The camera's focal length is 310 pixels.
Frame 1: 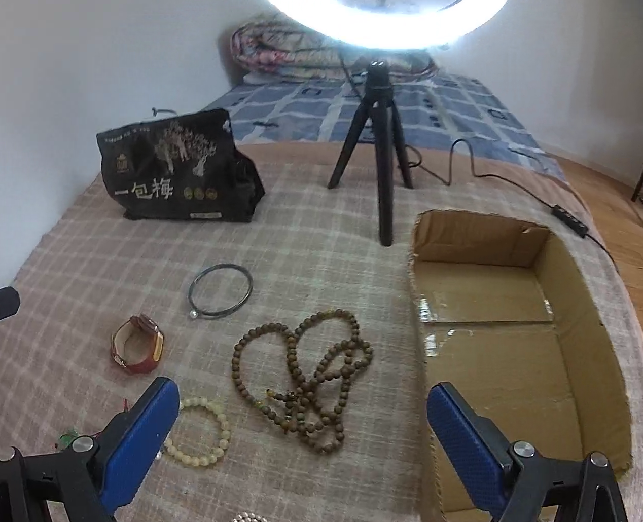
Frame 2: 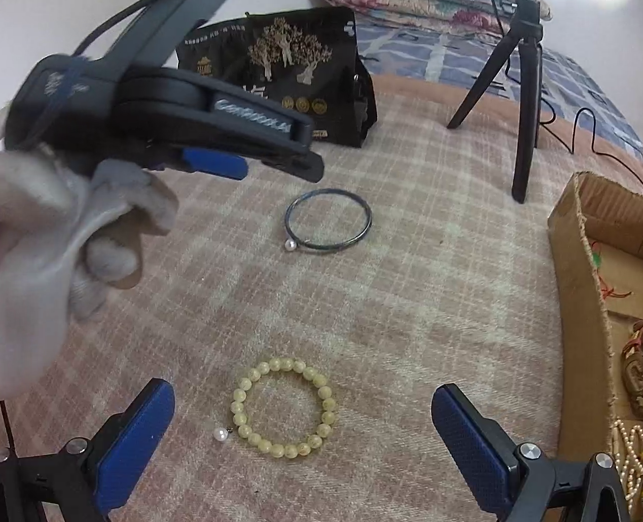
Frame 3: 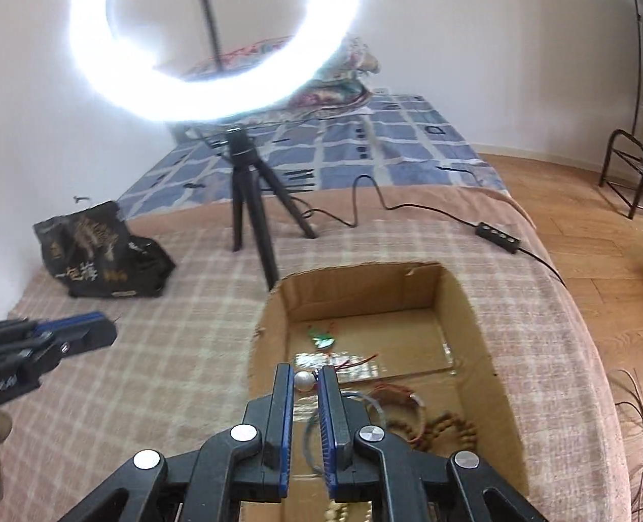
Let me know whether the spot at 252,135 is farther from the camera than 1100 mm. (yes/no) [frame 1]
No.
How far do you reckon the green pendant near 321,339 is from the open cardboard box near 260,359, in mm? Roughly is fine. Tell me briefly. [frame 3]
I get 79 mm.
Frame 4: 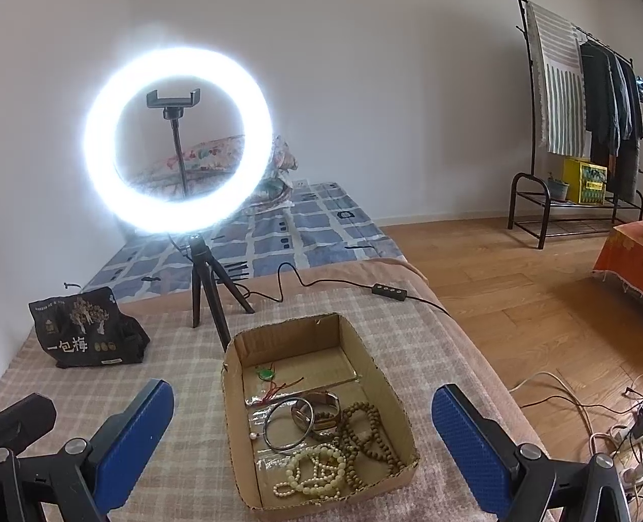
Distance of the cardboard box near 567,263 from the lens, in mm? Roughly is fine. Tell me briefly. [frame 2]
It's about 169 mm away.
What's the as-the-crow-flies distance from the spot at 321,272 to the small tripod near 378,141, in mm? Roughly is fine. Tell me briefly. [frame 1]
Just about 155 mm.
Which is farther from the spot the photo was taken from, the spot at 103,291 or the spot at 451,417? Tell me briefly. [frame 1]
I think the spot at 103,291.
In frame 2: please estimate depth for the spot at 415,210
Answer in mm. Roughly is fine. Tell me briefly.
246 mm or so.
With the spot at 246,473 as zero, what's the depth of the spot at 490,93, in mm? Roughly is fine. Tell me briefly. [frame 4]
1326 mm.
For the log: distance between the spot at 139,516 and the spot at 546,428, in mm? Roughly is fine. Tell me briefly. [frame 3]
Around 301 mm.
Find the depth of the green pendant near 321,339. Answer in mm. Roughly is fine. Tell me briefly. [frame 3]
That's 295 mm.
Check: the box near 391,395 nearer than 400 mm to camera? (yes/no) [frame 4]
Yes.
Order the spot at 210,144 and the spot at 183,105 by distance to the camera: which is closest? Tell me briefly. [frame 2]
The spot at 183,105, it seems.
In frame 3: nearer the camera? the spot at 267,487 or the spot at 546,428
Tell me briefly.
The spot at 267,487, it seems.
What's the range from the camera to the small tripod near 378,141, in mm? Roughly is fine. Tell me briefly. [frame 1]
Roughly 318 mm.
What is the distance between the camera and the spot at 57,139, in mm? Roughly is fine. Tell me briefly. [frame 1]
It's roughly 414 mm from the lens.
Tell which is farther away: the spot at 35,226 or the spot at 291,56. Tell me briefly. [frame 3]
The spot at 35,226 is farther.
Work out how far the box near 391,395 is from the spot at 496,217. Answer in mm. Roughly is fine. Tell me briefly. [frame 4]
Roughly 2035 mm.
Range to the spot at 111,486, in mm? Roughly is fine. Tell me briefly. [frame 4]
Roughly 51 mm from the viewpoint.
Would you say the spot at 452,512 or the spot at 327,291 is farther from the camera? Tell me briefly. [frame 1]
The spot at 327,291 is farther.
